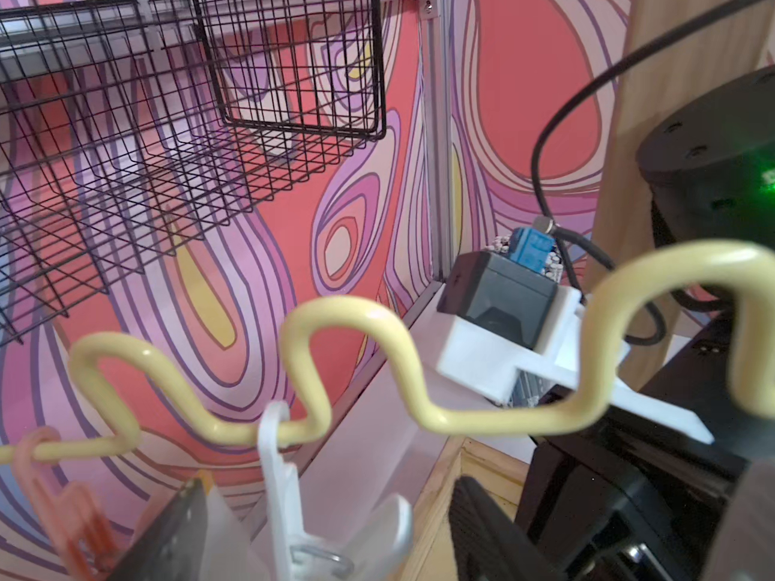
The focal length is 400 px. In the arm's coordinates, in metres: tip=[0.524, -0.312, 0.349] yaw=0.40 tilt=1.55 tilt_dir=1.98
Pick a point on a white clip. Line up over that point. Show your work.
White clip: pixel (313, 544)
Going straight down, the gripper lands at: (329, 501)
Error right in the picture ~ -0.006 m
Error up in the picture ~ -0.004 m
Picture right, in the arm's axes = (cos(yaw), sin(yaw)) = (cos(0.40), sin(0.40)) = (0.921, 0.389)
Picture up, in the arm's axes = (-sin(yaw), cos(yaw)) = (-0.389, 0.921)
Move = error right * picture right + error up * picture up = -0.006 * (0.921, 0.389) + (-0.004) * (-0.389, 0.921) = (-0.004, -0.006) m
Goal = tip + move = (0.524, -0.312) + (-0.004, -0.006) = (0.520, -0.318) m
Length of the move = sqrt((-0.004)**2 + (-0.006)**2) = 0.007 m
Lined up to begin with (within 0.02 m)? 0.007 < 0.02, so yes
